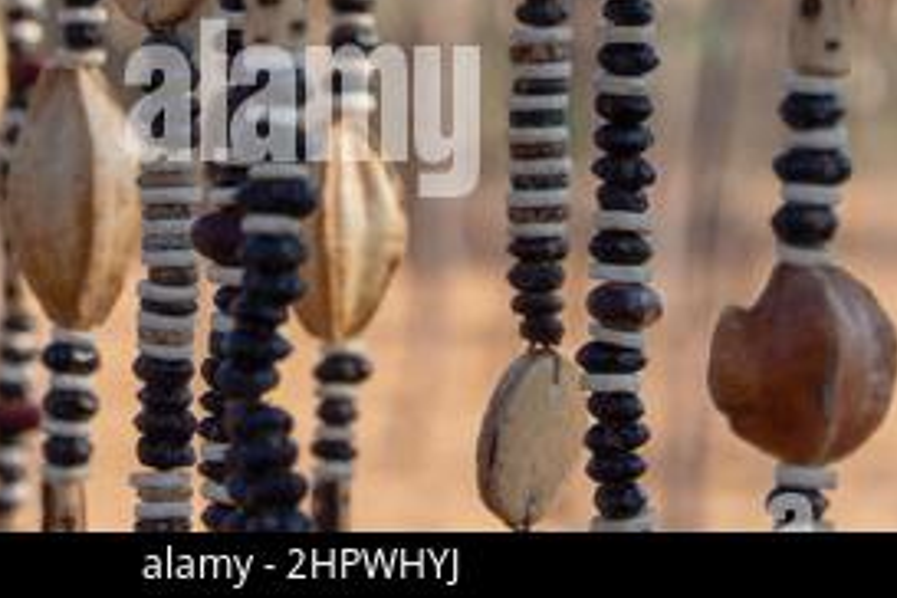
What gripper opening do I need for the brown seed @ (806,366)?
2.3 cm wide.
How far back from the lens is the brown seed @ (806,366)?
Roughly 41.4 cm.
